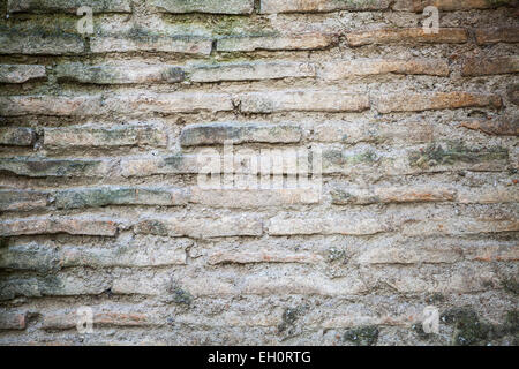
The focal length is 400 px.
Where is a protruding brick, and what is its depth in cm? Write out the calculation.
Location: (119, 196)
Endpoints: (54, 198), (188, 195)
Size in the image = √((188 − 54)² + (198 − 195)²) = 134 px
Physical size ≈ 28.0 cm
Depth = focal length × physical size / size in the image = 400 × 28.0 / 134 = 83.6 cm
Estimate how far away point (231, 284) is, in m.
0.837
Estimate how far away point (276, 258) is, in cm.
83.2
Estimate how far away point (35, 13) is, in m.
0.841
